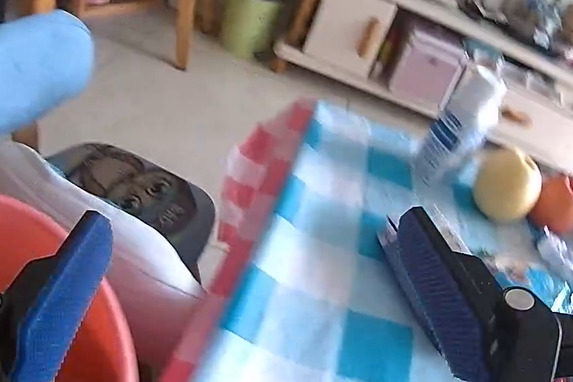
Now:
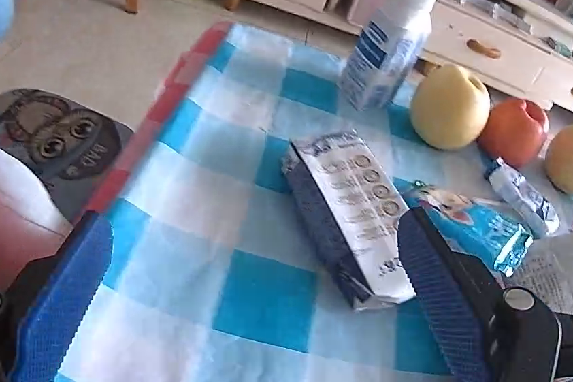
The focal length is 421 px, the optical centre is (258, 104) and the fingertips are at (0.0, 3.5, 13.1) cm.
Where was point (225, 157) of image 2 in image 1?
[331, 229]
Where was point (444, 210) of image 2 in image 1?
[508, 273]
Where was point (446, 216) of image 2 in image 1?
[510, 279]
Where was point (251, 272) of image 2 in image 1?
[362, 327]
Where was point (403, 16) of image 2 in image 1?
[475, 105]
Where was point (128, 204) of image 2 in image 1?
[258, 271]
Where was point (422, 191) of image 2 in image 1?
[490, 258]
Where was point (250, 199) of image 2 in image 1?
[355, 266]
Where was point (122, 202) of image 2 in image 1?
[253, 269]
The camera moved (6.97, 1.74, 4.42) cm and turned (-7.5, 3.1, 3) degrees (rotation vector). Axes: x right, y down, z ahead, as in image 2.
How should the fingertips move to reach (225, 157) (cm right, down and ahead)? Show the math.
Same point in image 1: (331, 229)
Lens distortion: small
Without the rotation = (331, 229) rotated by (7.5, -3.1, -3) degrees = (311, 167)
Disparity in x = 311 - 225 = 86 px
Pixels from centre = 311 - 258 = 53 px
Depth = (focal length · move right - pixels from centre · move ahead) / disparity = (421 · 6.97 - 53 · 4.42) / 86 = (2934.37 - 234.26) / 86 = 2700.11 / 86 = 31.4 cm
Right of the camera = (x - centre x) · depth / focal length = (225 - 258) · 31.4 / 421 = -2.5 cm
Down from the camera = (y - centre y) · depth / focal length = (157 - 104) · 31.4 / 421 = 4.0 cm
Offset = (right, down, depth) - fingertips = (-2.5, 4.0, 31.4) - (0.0, 3.5, 13.1) = (-2.5, 0.5, 18.3) cm
Between the fingers? no
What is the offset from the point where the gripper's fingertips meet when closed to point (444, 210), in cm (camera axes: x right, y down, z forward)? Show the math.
Same point in image 1: (508, 273)
Lens distortion: too large to triangulate
Depth by eye ≈ 27.1 cm
Right of the camera ≈ 13.2 cm
Down from the camera ≈ 7.5 cm
Offset = (right, down, depth) - fingertips = (13.2, 7.5, 27.1) - (0.0, 3.5, 13.1) = (13.2, 4.0, 14.0) cm
Between the fingers? no
